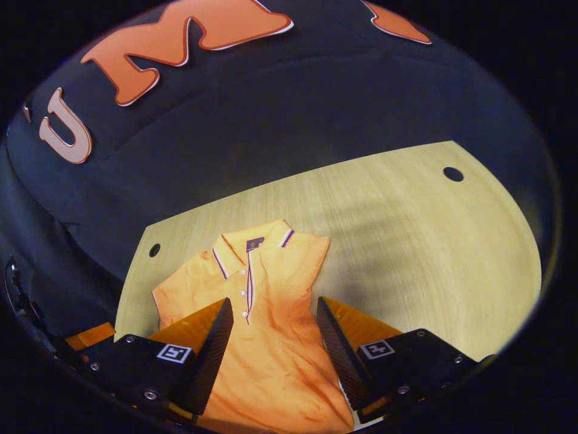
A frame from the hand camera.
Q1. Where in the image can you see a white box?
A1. I don't see a white box.

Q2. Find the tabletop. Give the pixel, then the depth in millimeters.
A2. (423, 241), 256 mm

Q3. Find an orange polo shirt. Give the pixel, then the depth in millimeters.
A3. (267, 325), 230 mm

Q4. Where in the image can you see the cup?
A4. This photo doesn't show any cup.

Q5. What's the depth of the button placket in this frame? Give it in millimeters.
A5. The scene depth at the button placket is 280 mm.

